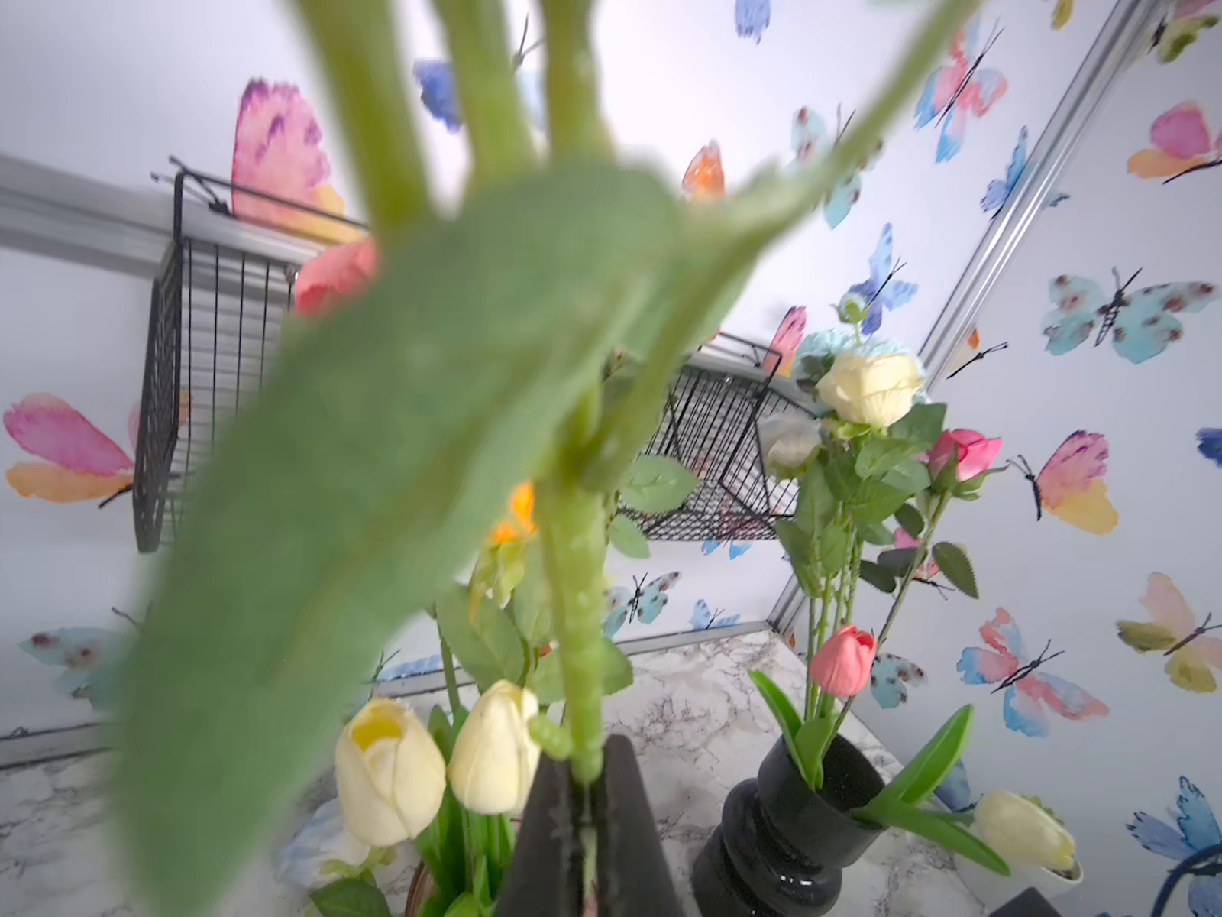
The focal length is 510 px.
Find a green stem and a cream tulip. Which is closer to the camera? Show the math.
Green stem: at (392, 173), depth ≈ 5.0 cm
Cream tulip: at (388, 756), depth ≈ 16.7 cm
Comparison: 5.0 < 16.7
Answer: green stem
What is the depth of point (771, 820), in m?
0.417
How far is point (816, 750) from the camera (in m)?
0.377
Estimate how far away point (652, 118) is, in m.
0.421
